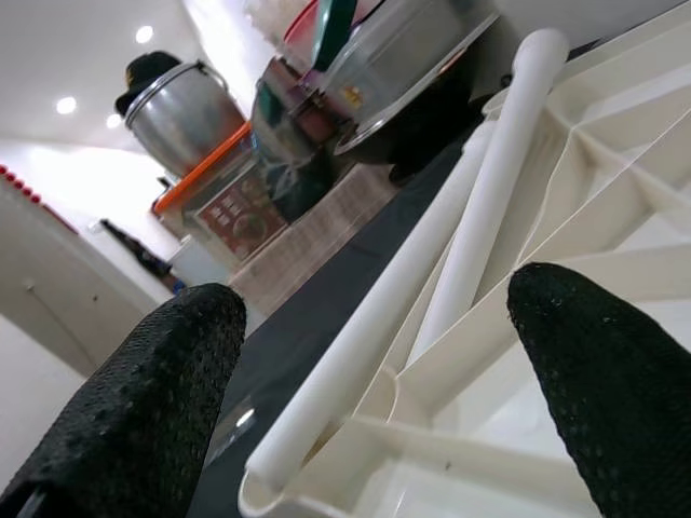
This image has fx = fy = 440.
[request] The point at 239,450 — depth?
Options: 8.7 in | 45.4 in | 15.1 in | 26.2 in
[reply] 15.1 in
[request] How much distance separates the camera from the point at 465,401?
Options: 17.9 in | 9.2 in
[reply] 9.2 in
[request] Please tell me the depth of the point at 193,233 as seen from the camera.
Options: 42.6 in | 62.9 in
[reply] 42.6 in
